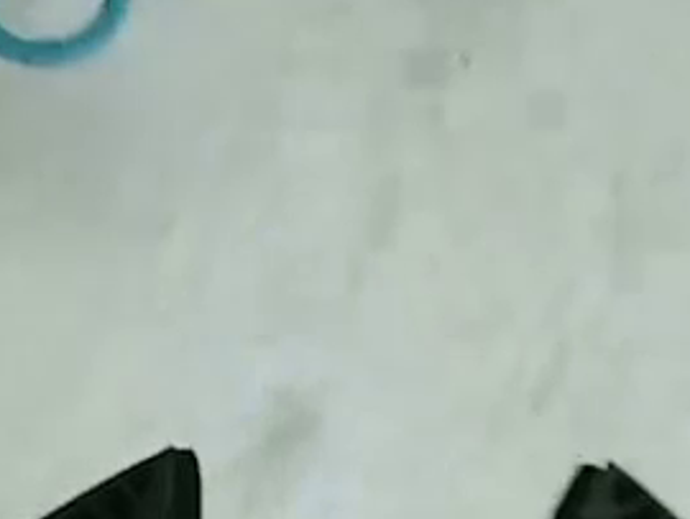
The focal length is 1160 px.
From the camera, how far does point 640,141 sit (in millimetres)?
221

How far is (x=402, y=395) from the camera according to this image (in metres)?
0.230

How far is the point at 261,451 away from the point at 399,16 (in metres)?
0.088

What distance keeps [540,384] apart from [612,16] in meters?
0.071

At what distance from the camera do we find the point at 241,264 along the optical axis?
0.218m

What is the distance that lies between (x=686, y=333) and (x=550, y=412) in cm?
3.0

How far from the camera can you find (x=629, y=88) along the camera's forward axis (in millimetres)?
217

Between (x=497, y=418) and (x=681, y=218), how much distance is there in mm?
51

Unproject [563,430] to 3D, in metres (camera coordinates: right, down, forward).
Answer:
(0.044, 0.035, 0.236)

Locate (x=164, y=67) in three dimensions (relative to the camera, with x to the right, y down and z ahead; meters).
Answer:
(-0.032, -0.034, 0.206)

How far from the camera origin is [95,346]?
21.9 cm

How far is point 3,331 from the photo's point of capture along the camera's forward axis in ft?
0.709

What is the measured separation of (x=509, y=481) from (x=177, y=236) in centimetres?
8.5

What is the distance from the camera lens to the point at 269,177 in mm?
214

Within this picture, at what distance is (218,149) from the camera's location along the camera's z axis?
0.211m

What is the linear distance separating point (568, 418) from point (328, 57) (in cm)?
8.7

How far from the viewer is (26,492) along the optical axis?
22.6cm

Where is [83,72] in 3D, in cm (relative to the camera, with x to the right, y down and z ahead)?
(-4.7, -3.3, 20.4)
